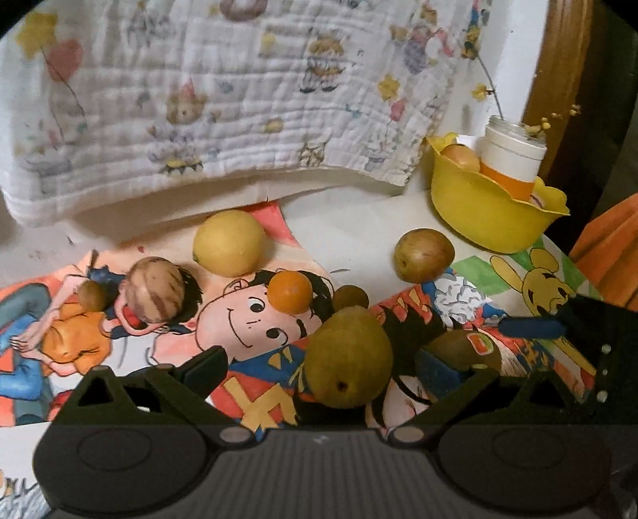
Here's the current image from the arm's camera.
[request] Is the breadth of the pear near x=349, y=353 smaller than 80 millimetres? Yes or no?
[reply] yes
